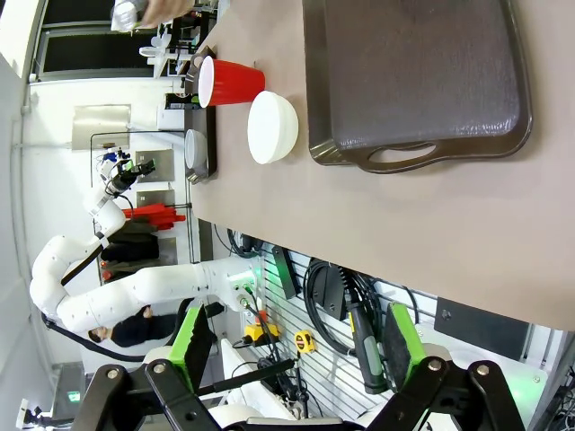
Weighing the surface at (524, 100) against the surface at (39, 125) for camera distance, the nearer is the surface at (524, 100).
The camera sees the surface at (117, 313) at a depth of 0.833 meters.
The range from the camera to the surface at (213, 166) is 0.858 meters.
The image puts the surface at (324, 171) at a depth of 0.444 meters.
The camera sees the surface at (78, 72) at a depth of 3.176 meters.
